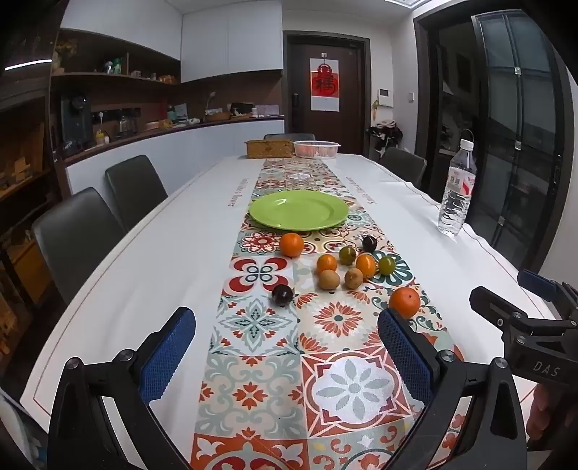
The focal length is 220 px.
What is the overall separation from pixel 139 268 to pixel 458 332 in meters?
0.512

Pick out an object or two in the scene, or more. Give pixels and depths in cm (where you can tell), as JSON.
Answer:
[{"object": "clear plastic container", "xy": [317, 148]}, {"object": "large orange", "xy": [405, 302], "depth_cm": 22.8}, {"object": "empty green plate", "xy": [298, 210], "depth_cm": 50.9}, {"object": "water bottle", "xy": [457, 190]}, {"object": "woven box", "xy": [269, 148], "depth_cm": 112.9}]

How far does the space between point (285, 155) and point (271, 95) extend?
1.355 m

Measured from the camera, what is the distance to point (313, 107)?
2189 millimetres

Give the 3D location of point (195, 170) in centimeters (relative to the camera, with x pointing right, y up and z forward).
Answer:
(-87.8, 72.1, 193.6)

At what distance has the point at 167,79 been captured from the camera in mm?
1497

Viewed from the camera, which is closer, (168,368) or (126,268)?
(168,368)

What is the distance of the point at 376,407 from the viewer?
15.2 cm

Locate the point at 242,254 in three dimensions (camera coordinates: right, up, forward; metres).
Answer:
(-0.074, -0.015, 0.371)

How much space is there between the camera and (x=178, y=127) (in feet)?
5.470

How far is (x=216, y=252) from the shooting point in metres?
0.378

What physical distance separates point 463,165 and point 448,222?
0.454 ft

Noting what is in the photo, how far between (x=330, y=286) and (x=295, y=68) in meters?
2.634

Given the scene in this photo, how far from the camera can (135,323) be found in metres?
0.236

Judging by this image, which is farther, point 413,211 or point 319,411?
point 413,211

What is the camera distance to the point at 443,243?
38.9cm

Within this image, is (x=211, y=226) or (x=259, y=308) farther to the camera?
(x=211, y=226)

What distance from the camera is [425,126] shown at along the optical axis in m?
1.550
